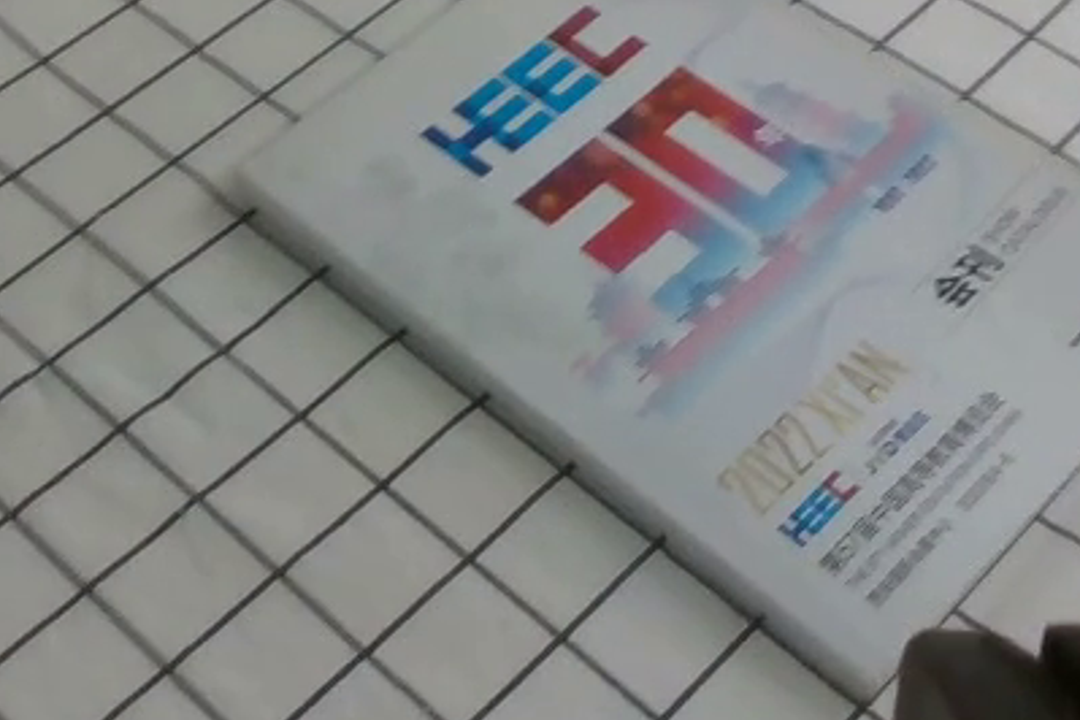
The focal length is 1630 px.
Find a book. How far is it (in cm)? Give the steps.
Location: (821, 318)
Edges: (455, 7), (1055, 488)
Span in the image = √((1055 - 455)² + (488 - 7)²) = 769 px
Actual span ≈ 29.4 cm
Distance from the camera = focal length × actual span / span in the image = 1630 × 29.4 / 769 = 62.3 cm
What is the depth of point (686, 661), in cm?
51.5
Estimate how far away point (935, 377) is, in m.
0.563
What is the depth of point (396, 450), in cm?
56.0
